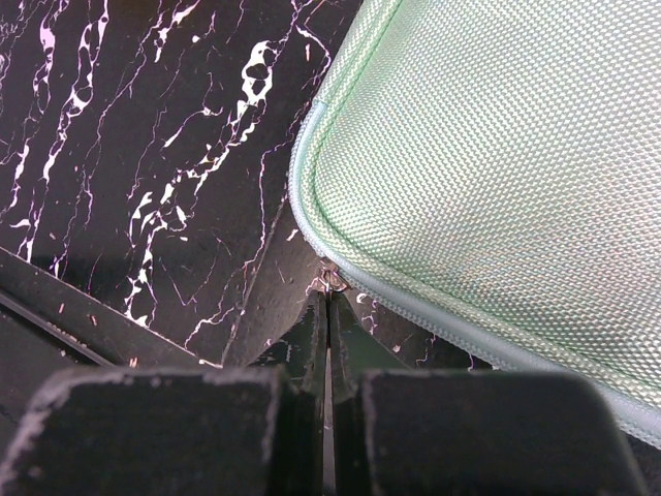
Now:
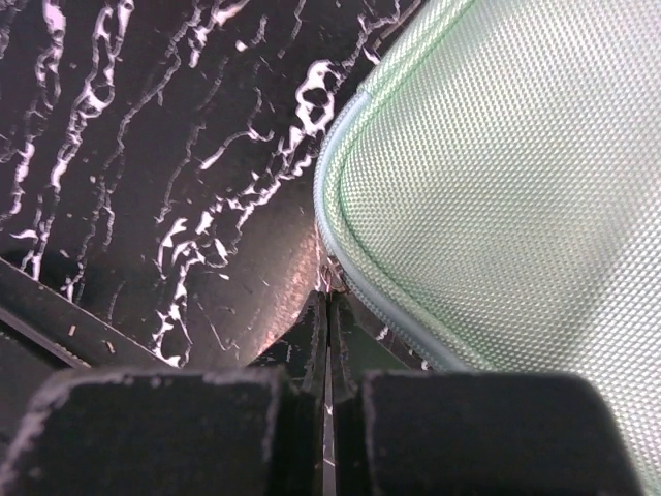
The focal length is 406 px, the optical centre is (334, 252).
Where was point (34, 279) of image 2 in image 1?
[27, 262]
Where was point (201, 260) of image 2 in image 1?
[165, 227]
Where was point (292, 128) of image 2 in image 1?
[239, 102]
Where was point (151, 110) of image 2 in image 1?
[123, 102]
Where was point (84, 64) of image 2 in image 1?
[70, 73]
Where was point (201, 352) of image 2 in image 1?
[165, 310]
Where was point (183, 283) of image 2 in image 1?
[149, 249]
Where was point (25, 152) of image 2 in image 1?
[22, 153]
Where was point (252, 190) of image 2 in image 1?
[206, 159]
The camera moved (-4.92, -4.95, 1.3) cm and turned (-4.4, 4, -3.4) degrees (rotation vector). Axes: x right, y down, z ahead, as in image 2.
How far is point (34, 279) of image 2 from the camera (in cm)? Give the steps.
Same point in image 1: (27, 262)
Lens distortion: small
Corrected for the turn = (27, 262) rotated by (4.4, -4, 3.4) degrees = (-20, 210)
Parallax in y = 210 - 279 = -69 px
Pixels from centre = 210 - 252 = -42 px
Depth = (focal length · move down - pixels from centre · move ahead) / parallax = (406 · (-4.95) - (-42) · 1.3) / (-69) = (-2009.7 - (-54.6)) / (-69) = -1955.1 / (-69) = 28.3 cm
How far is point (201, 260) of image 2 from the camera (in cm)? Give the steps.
Same point in image 1: (165, 227)
Lens distortion: small
Corrected for the turn = (165, 227) rotated by (4.4, -4, 3.4) degrees = (132, 183)
Parallax in y = 183 - 260 = -77 px
Pixels from centre = 183 - 252 = -69 px
Depth = (focal length · move down - pixels from centre · move ahead) / parallax = (406 · (-4.95) - (-69) · 1.3) / (-77) = (-2009.7 - (-89.7)) / (-77) = -1920 / (-77) = 24.9 cm
